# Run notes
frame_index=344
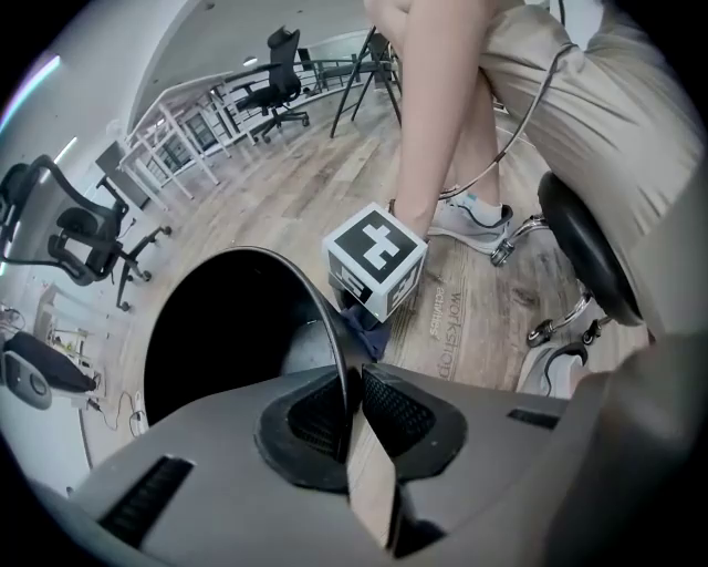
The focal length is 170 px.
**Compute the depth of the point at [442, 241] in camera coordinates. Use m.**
0.391 meters

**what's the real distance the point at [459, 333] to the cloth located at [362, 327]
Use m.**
0.197 meters

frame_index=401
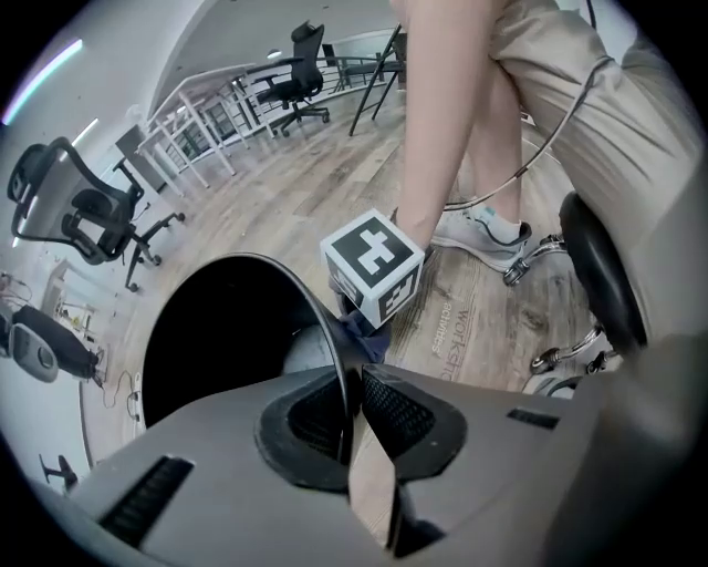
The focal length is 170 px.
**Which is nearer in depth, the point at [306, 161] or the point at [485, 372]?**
the point at [485, 372]

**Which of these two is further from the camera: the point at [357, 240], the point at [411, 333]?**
the point at [411, 333]

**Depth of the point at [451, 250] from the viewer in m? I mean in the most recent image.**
0.375 meters

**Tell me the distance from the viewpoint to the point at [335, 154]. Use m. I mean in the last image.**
0.738 meters

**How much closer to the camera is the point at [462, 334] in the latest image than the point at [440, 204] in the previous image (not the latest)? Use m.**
0.052 meters

